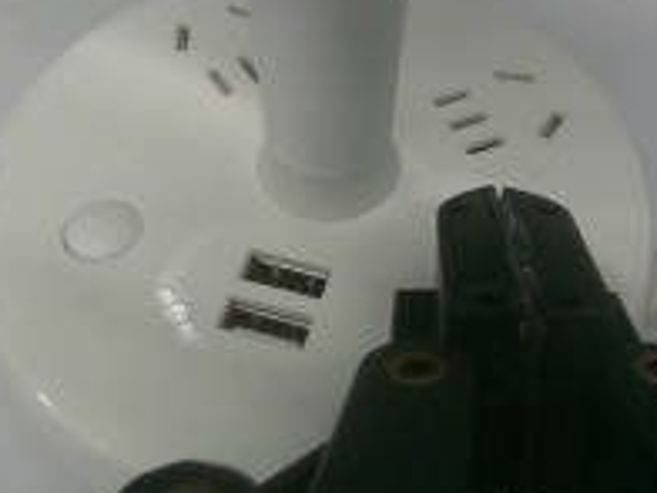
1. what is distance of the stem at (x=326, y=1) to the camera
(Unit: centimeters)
8.8 centimeters.
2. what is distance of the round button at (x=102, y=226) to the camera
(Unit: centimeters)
12.3 centimeters.
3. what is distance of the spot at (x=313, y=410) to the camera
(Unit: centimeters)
10.6 centimeters.
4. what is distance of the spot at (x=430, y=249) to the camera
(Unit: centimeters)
11.9 centimeters.
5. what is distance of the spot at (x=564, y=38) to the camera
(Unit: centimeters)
19.3 centimeters.
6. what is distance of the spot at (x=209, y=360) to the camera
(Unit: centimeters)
11.0 centimeters.
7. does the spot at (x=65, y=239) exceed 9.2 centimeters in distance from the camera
Yes.
